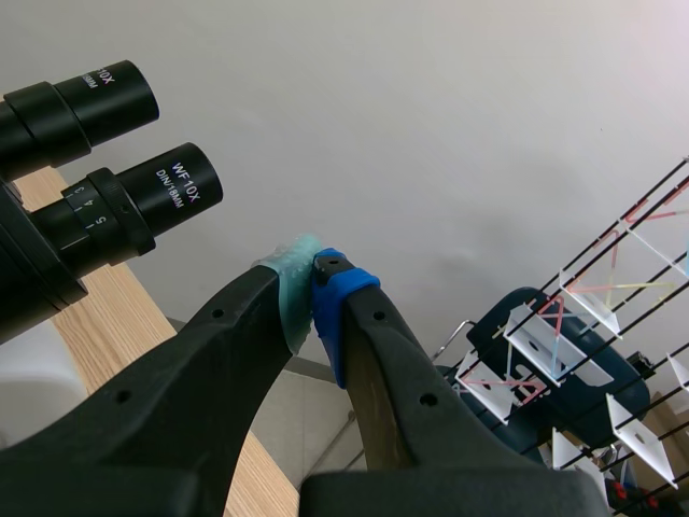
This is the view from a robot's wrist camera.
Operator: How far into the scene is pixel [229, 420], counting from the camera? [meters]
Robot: 0.086m
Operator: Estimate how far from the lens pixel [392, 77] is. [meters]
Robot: 0.940m
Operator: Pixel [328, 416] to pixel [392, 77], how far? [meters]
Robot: 1.222m
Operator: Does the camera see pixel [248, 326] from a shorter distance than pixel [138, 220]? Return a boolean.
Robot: true
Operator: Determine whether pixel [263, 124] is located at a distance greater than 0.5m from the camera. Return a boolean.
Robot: true
